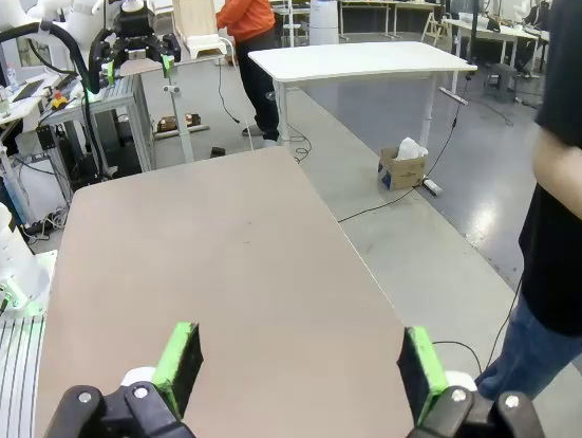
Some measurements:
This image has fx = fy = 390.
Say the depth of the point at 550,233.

511 millimetres

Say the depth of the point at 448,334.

1408 millimetres

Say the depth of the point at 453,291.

1576 millimetres

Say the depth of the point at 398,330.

534 millimetres

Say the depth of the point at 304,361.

523 millimetres

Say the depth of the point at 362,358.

509 millimetres

